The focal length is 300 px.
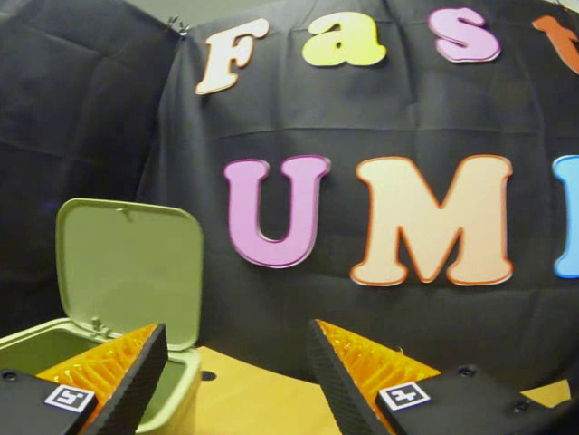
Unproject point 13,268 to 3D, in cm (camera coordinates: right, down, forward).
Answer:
(-79.2, 17.7, 57.4)

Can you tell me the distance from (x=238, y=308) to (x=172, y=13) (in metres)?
1.561

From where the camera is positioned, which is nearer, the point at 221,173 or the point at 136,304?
the point at 136,304

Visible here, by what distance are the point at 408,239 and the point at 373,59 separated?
1.721 feet

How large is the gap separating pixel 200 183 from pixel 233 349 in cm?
53.7

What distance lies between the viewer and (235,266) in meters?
0.735

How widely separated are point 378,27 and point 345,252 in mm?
711

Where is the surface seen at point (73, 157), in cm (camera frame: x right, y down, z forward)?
(-65.9, -22.0, 73.1)

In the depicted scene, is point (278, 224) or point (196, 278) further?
point (278, 224)

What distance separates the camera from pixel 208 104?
34.92 inches

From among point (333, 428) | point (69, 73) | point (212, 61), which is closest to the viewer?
point (333, 428)

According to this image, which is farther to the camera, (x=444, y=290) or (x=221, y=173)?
(x=221, y=173)

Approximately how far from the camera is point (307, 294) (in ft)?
2.103

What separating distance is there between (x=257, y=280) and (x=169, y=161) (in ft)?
1.769

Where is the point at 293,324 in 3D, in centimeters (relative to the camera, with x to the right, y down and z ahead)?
(1.8, 27.7, 64.6)

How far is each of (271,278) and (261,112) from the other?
50.3 centimetres

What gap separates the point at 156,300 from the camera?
0.272m

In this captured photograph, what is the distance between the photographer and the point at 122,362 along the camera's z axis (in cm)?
9.2

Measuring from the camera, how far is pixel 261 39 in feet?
2.790

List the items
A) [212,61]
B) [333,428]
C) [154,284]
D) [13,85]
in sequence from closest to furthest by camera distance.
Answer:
[154,284], [333,428], [13,85], [212,61]

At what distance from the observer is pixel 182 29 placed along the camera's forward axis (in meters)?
1.072

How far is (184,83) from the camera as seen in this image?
97.0cm

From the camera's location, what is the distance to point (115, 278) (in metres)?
0.270
